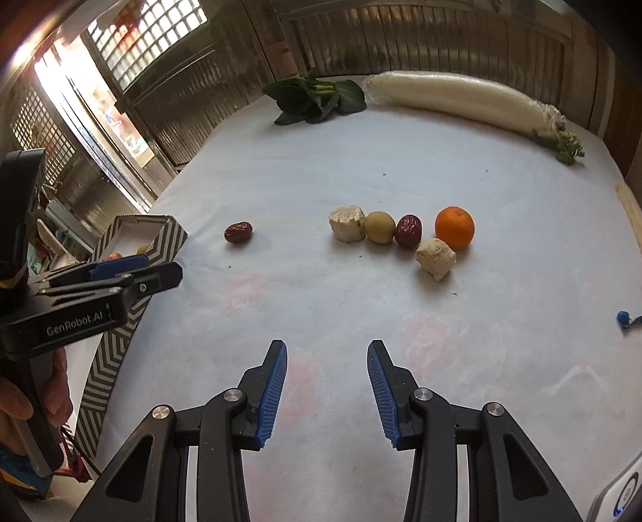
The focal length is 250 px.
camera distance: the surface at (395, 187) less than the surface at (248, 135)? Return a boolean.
true
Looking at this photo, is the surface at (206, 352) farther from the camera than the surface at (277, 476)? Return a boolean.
true
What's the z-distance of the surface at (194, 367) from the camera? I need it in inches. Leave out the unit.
7.0
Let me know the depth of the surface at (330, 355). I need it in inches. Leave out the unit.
6.2
